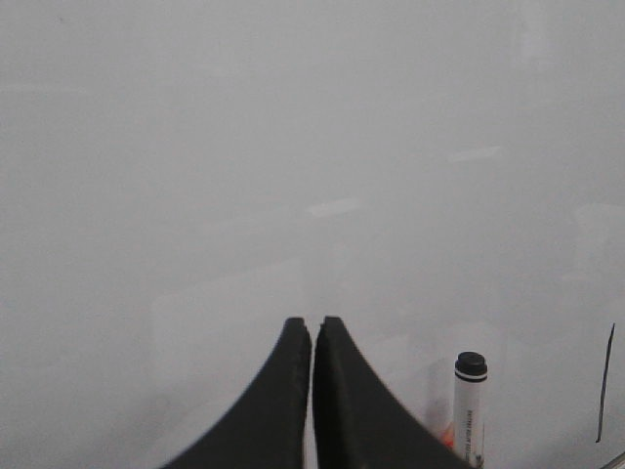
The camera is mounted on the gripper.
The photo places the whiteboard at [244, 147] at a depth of 7.4 inches.
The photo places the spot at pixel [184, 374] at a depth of 7.4 inches.
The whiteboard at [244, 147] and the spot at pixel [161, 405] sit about 4.1 inches from each other.
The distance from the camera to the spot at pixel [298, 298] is 8.3 inches.
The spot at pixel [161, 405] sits 7.3 inches from the camera.
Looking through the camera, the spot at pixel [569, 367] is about 11.9 inches away.
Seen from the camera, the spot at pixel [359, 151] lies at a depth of 8.5 inches.
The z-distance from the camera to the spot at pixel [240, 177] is 7.4 inches.
